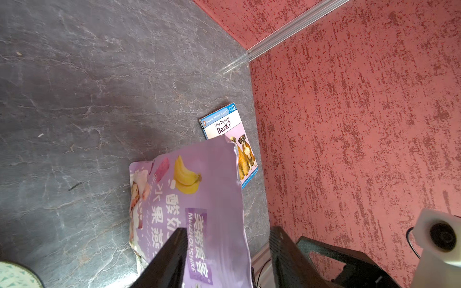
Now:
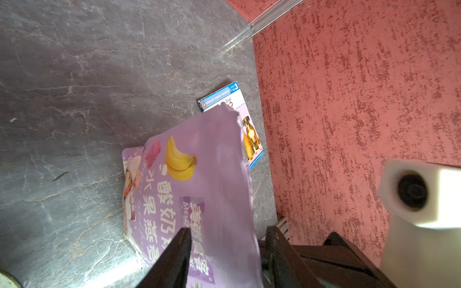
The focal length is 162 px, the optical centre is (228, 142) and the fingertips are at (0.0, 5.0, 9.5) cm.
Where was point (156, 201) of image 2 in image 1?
[163, 211]
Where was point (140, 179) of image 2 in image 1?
[149, 191]
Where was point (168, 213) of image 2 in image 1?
[174, 222]
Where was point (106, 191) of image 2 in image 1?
[113, 202]
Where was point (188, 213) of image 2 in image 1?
[192, 222]
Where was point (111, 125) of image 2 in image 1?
[121, 140]
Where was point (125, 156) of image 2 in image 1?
[132, 170]
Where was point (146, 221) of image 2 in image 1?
[153, 230]
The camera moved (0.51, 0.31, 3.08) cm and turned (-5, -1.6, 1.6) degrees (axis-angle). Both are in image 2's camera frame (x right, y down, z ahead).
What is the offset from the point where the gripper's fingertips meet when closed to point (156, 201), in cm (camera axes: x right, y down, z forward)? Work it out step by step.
In image 1: (163, 211)
Lens distortion: small
With the camera's turn undone = (163, 211) rotated by (5, 1.6, -1.6) degrees = (172, 196)
Disparity in x = 172 − 156 = 16 px
Pixels from centre = 172 − 228 = -56 px
Depth = (focal length × move right − pixels from centre × move ahead) / disparity = (162 × 0.51 − (-56) × 3.08) / 16 = (82.62 − (-172.48)) / 16 = 255.1 / 16 = 15.9 cm
Right of the camera ≈ -7.1 cm
Down from the camera ≈ 5.4 cm
From the fingertips = (right, down, depth) − fingertips = (-7.1, 5.4, 15.9) − (0.0, 5.0, 9.5) = (-7.1, 0.4, 6.4) cm
Is that point where the fingertips would close? no
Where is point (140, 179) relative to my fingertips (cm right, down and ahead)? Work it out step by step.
In image 1: (149, 191)
Lens distortion: small
With the camera's turn undone = (149, 191) rotated by (5, 1.6, -1.6) degrees = (157, 177)
Disparity in x = 157 − 140 = 17 px
Pixels from centre = 157 − 228 = -71 px
Depth = (focal length × move right − pixels from centre × move ahead) / disparity = (162 × 0.51 − (-71) × 3.08) / 17 = (82.62 − (-218.68)) / 17 = 301.3 / 17 = 17.7 cm
Right of the camera ≈ -9.6 cm
Down from the camera ≈ 3.7 cm
From the fingertips = (right, down, depth) − fingertips = (-9.6, 3.7, 17.7) − (0.0, 5.0, 9.5) = (-9.6, -1.3, 8.2) cm
Is that point where the fingertips would close? no
